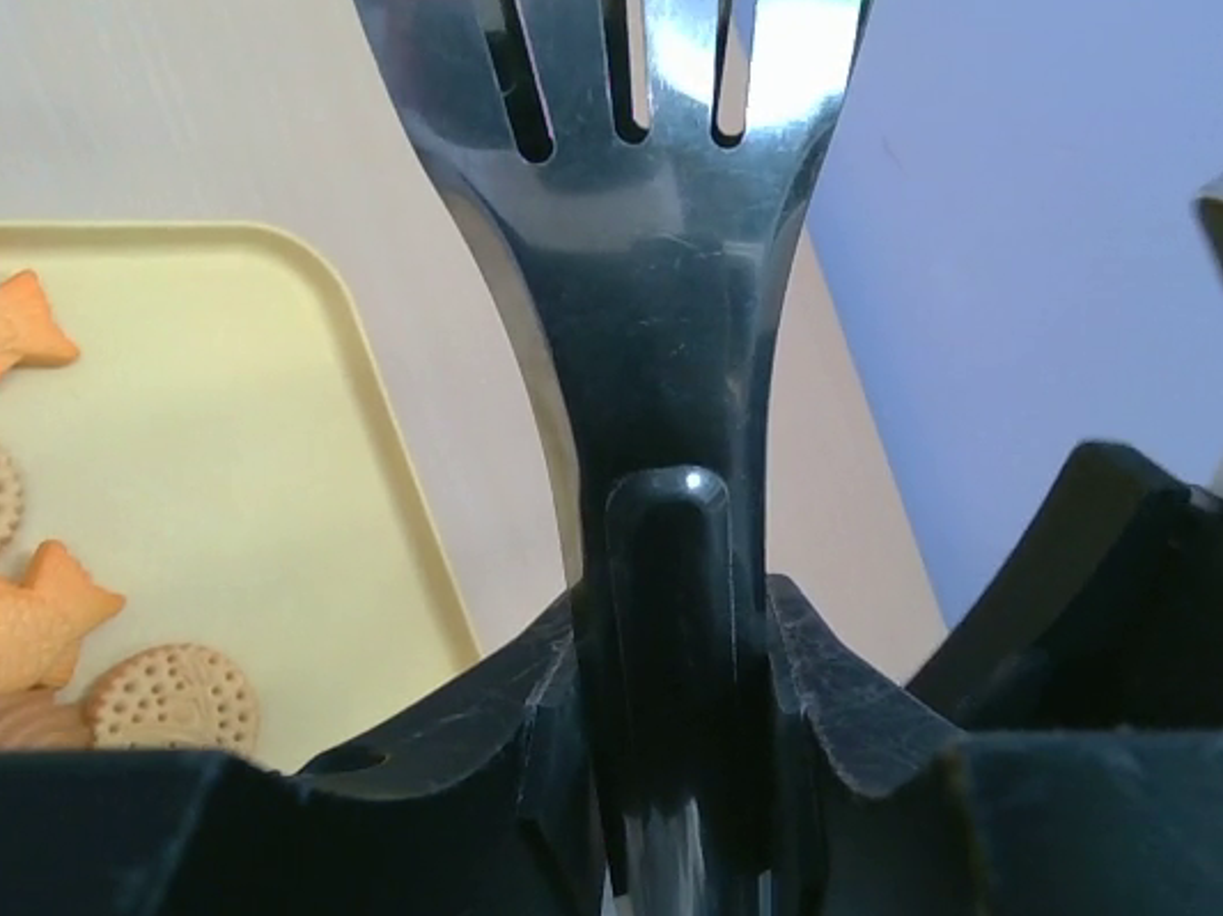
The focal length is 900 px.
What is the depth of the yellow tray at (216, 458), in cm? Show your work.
Physical span ≈ 13.0 cm
Edges: (28, 498), (421, 498)
Span in the image = 421 - 28 = 393 px
Distance = focal length * physical span / span in the image = 900 * 13.0 / 393 = 29.8 cm
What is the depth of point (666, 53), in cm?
8.4
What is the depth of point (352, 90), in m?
0.396
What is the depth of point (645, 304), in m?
0.092
